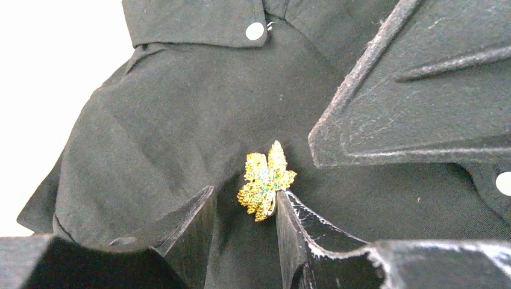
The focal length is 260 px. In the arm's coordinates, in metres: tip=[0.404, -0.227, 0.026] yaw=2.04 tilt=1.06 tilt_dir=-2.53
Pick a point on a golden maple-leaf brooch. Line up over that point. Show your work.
Golden maple-leaf brooch: pixel (265, 180)
Spot straight below the gripper: (245, 190)
Gap right in the picture ≈ 0.013 m
Gap up in the picture ≈ 0.004 m
Picture right, in the arm's axes = (cos(yaw), sin(yaw)) = (cos(2.04), sin(2.04)) = (-0.452, 0.892)
Picture up, in the arm's axes = (-sin(yaw), cos(yaw)) = (-0.892, -0.452)
Move = gap right × picture right + gap up × picture up = 0.013 × (-0.452, 0.892) + 0.004 × (-0.892, -0.452) = (-0.009, 0.010) m
Goal = tip + move = (0.404, -0.227) + (-0.009, 0.010) = (0.395, -0.217) m
Distance to move = √((-0.009)² + 0.010²) = 0.013 m
Lined up before moving (within 0.02 m)? 0.013 < 0.02, so yes
